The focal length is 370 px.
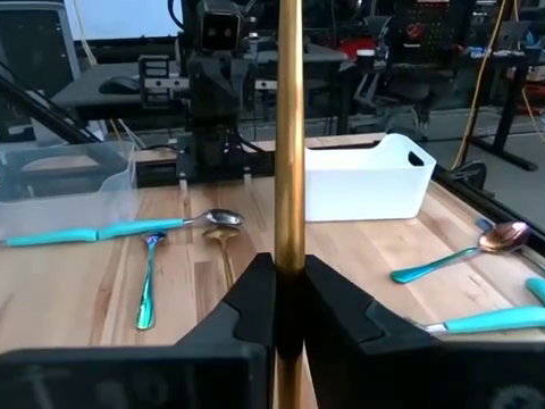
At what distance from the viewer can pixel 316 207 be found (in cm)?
50.0

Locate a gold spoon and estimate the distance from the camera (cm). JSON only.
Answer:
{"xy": [285, 135], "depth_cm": 10.3}

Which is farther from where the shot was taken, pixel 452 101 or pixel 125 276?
pixel 452 101

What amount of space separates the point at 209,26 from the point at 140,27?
2649 millimetres

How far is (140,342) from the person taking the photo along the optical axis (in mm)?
326

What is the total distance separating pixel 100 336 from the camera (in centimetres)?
33.0

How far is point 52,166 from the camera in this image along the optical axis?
0.557 meters

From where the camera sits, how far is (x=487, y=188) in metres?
2.506

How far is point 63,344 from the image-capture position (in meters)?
0.321

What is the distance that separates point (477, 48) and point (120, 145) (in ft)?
7.951

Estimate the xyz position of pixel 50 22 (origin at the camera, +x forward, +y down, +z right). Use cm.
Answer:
(162.6, -83.7, -102.1)

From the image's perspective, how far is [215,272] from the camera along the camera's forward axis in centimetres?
41.4

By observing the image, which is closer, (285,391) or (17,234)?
(285,391)

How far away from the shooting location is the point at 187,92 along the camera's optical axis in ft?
1.370

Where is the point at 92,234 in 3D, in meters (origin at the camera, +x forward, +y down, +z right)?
(0.461, 0.039, -0.231)

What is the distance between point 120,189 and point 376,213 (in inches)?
13.64

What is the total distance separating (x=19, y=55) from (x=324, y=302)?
2076 millimetres

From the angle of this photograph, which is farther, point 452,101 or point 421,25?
point 452,101
